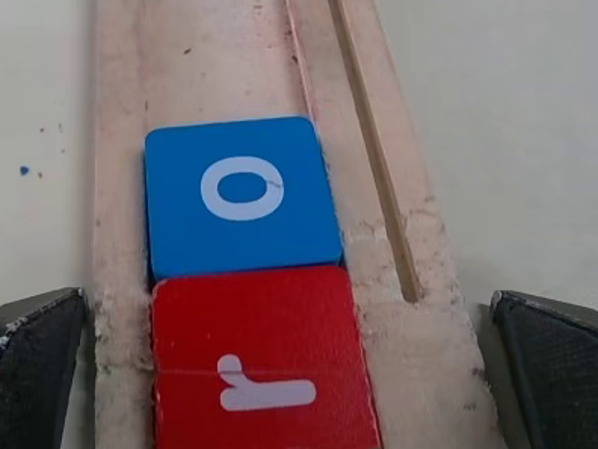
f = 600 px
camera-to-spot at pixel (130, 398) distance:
8.6 cm.
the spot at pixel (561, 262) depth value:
11.5 cm.
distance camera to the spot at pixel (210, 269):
9.2 cm.
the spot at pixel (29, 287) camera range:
10.3 cm.
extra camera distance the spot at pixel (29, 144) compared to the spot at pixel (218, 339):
3.2 cm.
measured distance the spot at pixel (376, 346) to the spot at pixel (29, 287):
6.2 cm.
